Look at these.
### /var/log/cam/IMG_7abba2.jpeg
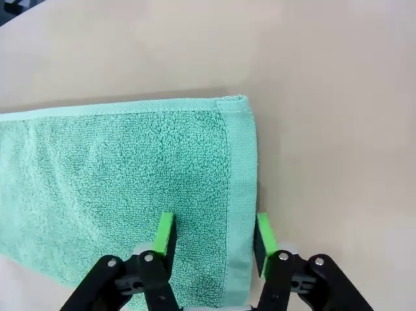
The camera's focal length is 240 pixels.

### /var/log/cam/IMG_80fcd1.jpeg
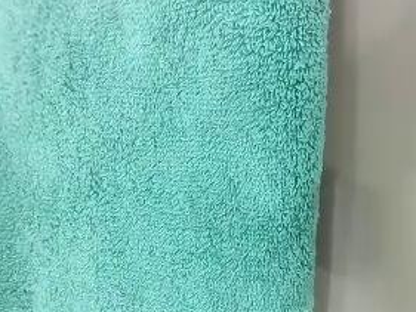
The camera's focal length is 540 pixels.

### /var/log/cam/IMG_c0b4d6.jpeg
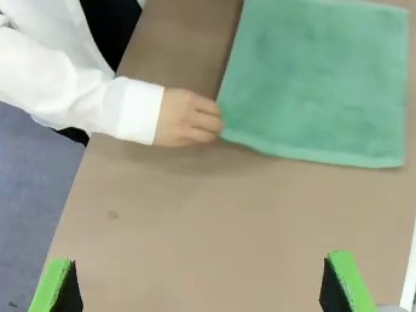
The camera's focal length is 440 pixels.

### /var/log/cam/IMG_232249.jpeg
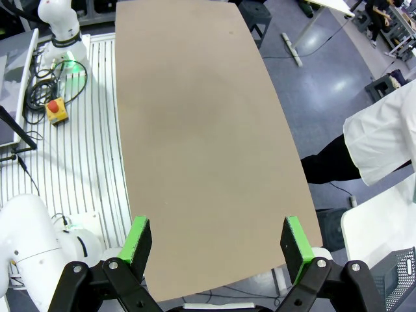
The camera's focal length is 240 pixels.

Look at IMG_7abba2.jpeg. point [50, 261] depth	7.1 inches.
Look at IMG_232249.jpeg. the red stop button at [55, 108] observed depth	27.6 inches.
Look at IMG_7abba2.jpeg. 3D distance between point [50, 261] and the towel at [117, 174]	5.3 inches.
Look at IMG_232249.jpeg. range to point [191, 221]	25.7 inches.
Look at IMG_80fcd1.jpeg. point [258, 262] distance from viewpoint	7.0 inches.
